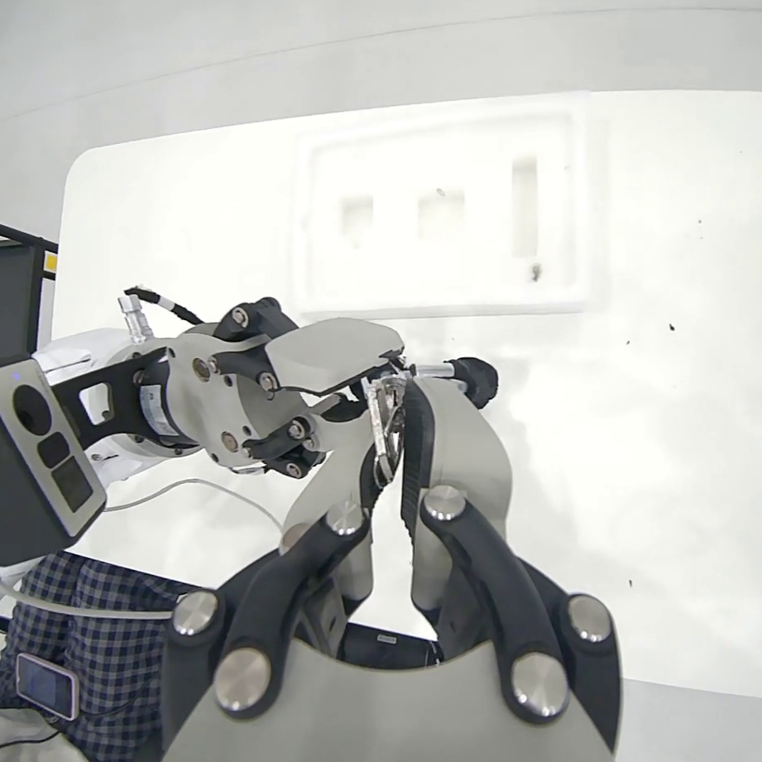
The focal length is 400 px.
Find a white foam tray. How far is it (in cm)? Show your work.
Location: (452, 285)
Endpoints: (292, 212), (595, 202)
Apparent span = sqrt((595 - 292)^2 + (212 - 202)^2) = 303 px
Actual span ≈ 31.8 cm
Distance = focal length * actual span / apparent span = 400 * 31.8 / 303 = 42.0 cm
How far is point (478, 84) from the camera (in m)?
1.000
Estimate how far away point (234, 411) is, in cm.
18.9
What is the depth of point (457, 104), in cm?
39.9
